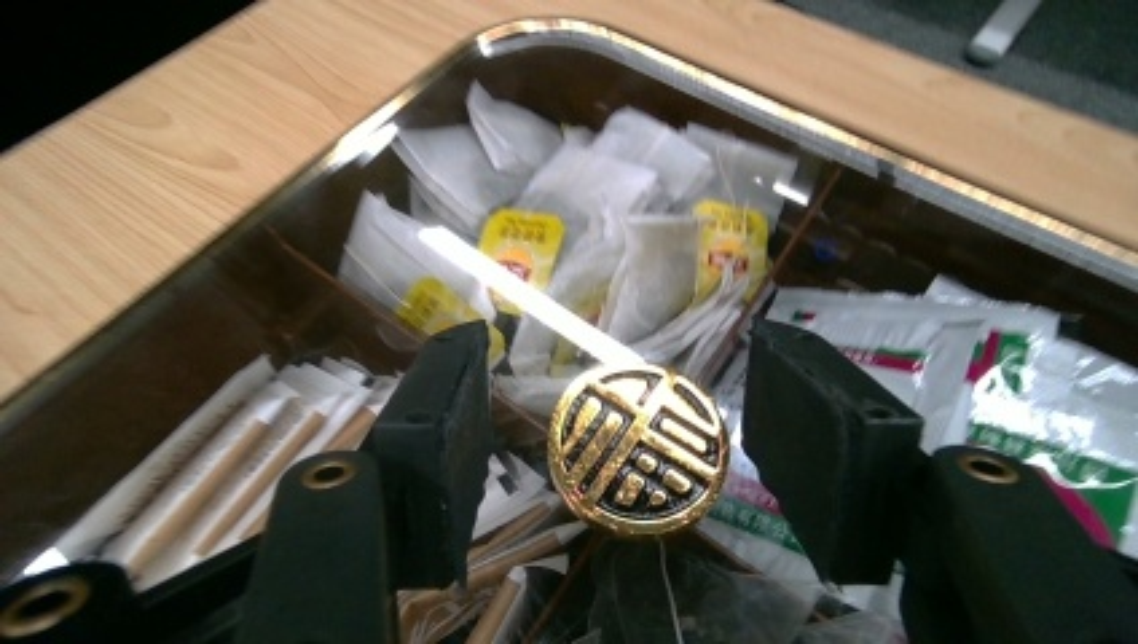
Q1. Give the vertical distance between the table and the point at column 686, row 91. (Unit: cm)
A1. The point at column 686, row 91 is 5 centimeters above the table.

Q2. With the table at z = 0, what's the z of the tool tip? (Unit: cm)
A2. The tool tip's height over the table is 9 centimeters.

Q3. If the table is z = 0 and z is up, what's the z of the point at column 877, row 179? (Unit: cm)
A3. Relative to the table, the height of the point at column 877, row 179 is 5 centimeters.

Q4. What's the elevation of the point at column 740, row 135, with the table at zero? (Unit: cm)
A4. Relative to the table, the height of the point at column 740, row 135 is 5 centimeters.

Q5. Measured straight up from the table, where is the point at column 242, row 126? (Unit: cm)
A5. The point at column 242, row 126 is 0 centimeters above the table.

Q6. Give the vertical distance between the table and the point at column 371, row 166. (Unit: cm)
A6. Relative to the table, the height of the point at column 371, row 166 is 5 centimeters.

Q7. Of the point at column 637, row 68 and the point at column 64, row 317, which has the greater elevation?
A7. Of the point at column 637, row 68 and the point at column 64, row 317, the point at column 637, row 68 is higher.

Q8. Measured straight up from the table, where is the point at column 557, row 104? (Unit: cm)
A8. Measured up from the table, the point at column 557, row 104 is at 4 centimeters.

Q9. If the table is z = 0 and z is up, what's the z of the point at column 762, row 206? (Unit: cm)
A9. Relative to the table, the height of the point at column 762, row 206 is 4 centimeters.

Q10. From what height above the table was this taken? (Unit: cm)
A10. The camera is 19 centimeters above the table.

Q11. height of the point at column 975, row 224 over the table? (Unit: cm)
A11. Measured up from the table, the point at column 975, row 224 is at 5 centimeters.

